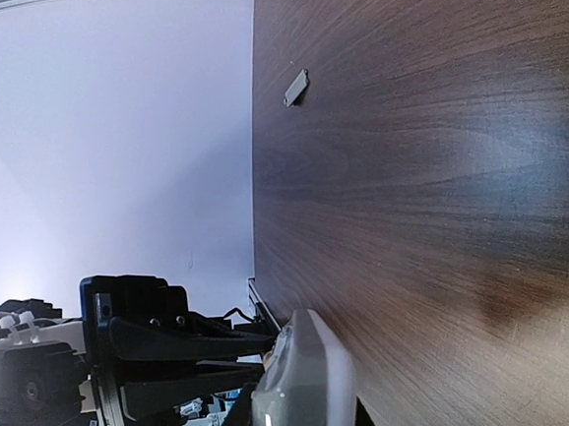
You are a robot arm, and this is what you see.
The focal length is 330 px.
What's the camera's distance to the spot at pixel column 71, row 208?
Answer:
about 65.4 centimeters
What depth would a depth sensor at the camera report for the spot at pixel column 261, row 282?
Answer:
about 67.0 centimeters
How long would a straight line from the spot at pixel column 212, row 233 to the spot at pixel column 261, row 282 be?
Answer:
about 17.2 centimeters
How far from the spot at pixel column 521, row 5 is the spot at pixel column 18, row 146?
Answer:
about 87.8 centimeters
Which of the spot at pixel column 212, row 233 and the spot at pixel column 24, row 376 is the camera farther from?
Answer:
the spot at pixel column 212, row 233
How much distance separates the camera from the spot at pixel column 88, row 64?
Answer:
about 62.1 centimeters
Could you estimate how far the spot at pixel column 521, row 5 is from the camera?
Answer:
about 10.5 centimeters
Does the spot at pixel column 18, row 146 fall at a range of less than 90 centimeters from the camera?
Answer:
yes
